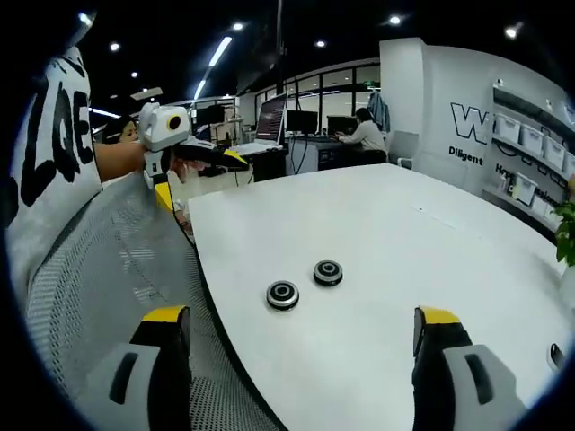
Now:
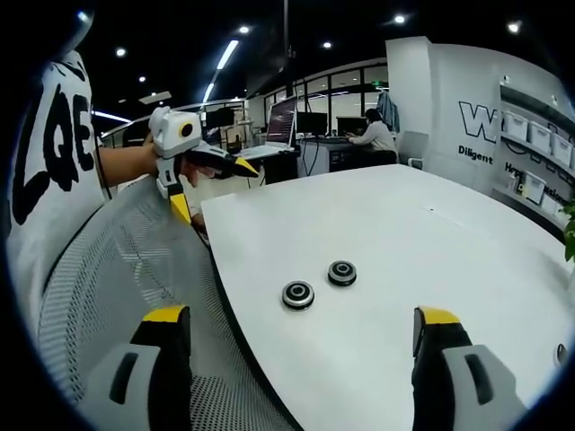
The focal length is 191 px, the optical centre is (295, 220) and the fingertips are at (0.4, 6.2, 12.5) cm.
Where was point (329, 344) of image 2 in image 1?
[315, 345]
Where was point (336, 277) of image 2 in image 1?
[322, 277]
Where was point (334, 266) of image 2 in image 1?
[320, 265]
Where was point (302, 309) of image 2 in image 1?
[287, 310]
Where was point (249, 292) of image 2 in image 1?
[233, 291]
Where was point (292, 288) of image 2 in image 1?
[276, 288]
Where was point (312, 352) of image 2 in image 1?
[297, 353]
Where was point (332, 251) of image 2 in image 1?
[318, 250]
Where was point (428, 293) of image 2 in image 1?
[419, 292]
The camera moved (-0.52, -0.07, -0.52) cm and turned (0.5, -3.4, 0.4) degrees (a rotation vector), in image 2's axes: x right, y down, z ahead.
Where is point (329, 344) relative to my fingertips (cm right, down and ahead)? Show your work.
Same point in image 1: (315, 345)
Lens distortion: too large to triangulate
Depth by eye ≈ 18.6 cm
Right of the camera ≈ 3.9 cm
Down from the camera ≈ 14.4 cm
Offset = (right, down, depth) - fingertips = (3.9, 14.4, 18.6) - (0.4, 6.2, 12.5) = (3.5, 8.2, 6.1) cm
Between the fingers? no
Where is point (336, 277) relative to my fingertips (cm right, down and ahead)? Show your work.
Same point in image 1: (322, 277)
Lens distortion: small
Corrected for the turn = (322, 277) rotated by (-0.5, 3.4, -0.4) degrees = (334, 279)
Disparity in x = 334 - 336 = -2 px, too small to triangulate
Depth by eye ≈ 26.4 cm
Right of the camera ≈ 5.9 cm
Down from the camera ≈ 8.3 cm
Offset = (right, down, depth) - fingertips = (5.9, 8.3, 26.4) - (0.4, 6.2, 12.5) = (5.5, 2.1, 13.9) cm
Between the fingers? no
